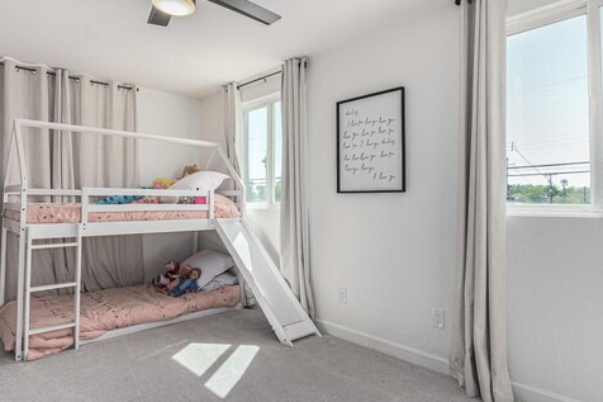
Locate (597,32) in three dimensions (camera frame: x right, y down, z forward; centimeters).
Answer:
(148, -85, 203)

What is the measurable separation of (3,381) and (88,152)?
2150mm

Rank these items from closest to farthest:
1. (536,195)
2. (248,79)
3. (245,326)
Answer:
(536,195)
(245,326)
(248,79)

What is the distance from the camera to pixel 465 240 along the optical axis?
227 centimetres

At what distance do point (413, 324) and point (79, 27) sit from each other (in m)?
3.09

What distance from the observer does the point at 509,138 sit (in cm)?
233

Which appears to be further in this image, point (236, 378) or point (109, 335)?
point (109, 335)

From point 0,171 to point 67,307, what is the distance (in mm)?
1325

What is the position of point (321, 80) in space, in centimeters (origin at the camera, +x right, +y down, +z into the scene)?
(16, -100, 326)

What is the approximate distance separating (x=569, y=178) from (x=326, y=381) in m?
1.74

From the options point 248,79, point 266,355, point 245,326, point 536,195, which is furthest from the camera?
point 248,79

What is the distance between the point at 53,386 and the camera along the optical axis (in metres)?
2.18

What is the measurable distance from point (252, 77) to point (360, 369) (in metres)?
2.81

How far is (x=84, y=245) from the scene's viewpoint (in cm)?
371

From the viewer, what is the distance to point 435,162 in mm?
2558

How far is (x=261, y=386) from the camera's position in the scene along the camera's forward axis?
2.24 m

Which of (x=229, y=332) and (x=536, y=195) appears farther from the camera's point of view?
(x=229, y=332)

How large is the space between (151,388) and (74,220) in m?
1.35

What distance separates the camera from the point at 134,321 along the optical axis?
3.08 metres

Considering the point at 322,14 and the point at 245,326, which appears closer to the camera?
the point at 322,14

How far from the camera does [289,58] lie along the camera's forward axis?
3.39 meters

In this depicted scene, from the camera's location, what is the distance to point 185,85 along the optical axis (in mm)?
4176

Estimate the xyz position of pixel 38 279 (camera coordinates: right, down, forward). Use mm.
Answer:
(-2357, 703, 3441)
